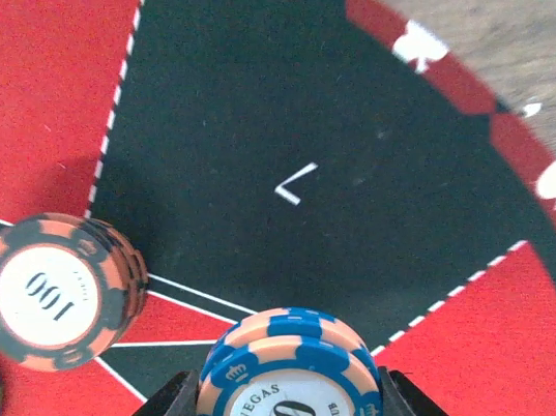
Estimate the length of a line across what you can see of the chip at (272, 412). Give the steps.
True size ≈ 3.8 cm
Opposite edges: (197, 412), (381, 412)
Size in pixels = 381 − 197 = 184 px
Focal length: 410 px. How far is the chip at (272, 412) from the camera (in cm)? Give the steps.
Depth = focal length × true size / size in pixels = 410 × 3.8 / 184 = 8.5 cm
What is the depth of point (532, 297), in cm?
12.5
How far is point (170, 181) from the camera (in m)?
0.121
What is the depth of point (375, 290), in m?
0.124
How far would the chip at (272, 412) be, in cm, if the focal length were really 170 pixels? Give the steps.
Depth = focal length × true size / size in pixels = 170 × 3.8 / 184 = 3.5 cm
